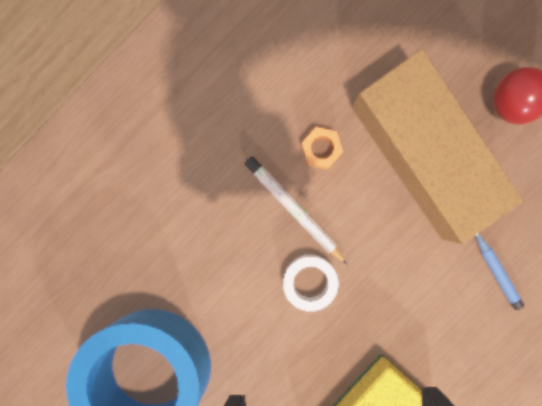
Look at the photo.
distance from camera to the ball seen at column 523, row 95: 13 in
straight-line distance pixel column 90, row 314 to the ball seen at column 523, row 95: 17 in
the pen seen at column 499, row 274 range from camera: 14 in
the nut seen at column 330, row 139 range from camera: 14 in
the box seen at column 435, row 149 observed depth: 13 in
pixel column 200, row 195 depth (from camera): 15 in
